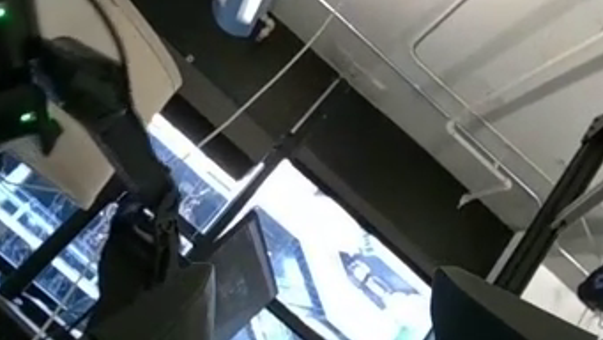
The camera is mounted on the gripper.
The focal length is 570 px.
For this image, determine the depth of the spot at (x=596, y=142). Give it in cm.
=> Roughly 94.3 cm.
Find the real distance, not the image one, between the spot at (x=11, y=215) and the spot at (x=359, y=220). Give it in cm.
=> Roughly 208.3 cm.
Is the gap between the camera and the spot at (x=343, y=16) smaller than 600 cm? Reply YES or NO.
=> YES.
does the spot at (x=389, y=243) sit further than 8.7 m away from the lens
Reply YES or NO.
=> NO.
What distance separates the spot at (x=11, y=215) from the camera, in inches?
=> Roughly 125.7 in.
